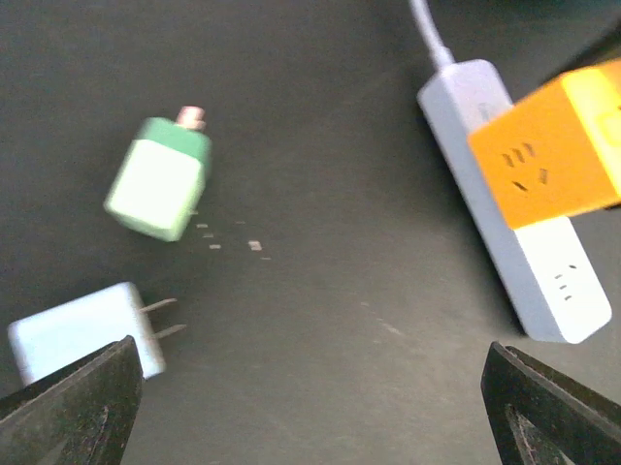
range to the spot at (364, 216) - 0.221 metres
the spot at (81, 355) depth - 0.147 metres
the spot at (368, 281) observed depth - 0.214 metres
the spot at (80, 341) distance from viewpoint - 0.148 metres
distance from camera to the spot at (221, 30) - 0.223 metres
the spot at (558, 112) distance from lens - 0.165 metres
the spot at (211, 144) depth - 0.207 metres
